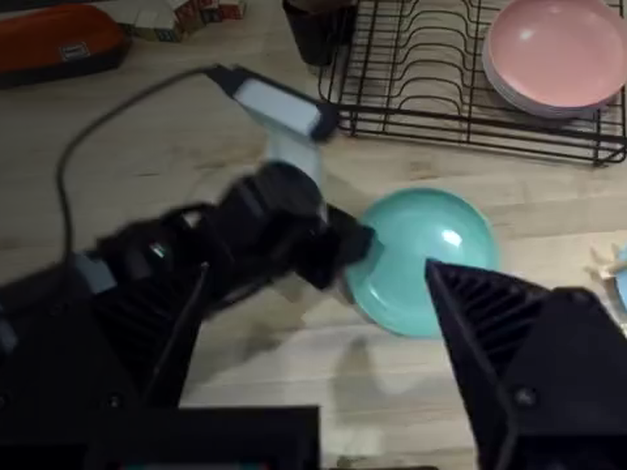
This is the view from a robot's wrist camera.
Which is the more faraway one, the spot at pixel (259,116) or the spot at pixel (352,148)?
spot at pixel (352,148)
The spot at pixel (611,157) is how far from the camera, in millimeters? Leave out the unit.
588
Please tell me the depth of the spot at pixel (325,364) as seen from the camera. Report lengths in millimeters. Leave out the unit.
559
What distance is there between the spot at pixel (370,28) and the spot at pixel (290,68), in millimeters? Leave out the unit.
131
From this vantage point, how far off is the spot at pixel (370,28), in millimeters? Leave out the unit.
693
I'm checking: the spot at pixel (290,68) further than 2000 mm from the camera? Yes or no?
no
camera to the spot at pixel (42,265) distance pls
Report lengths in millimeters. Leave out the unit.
624
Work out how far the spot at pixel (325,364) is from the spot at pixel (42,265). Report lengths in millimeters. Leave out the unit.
391
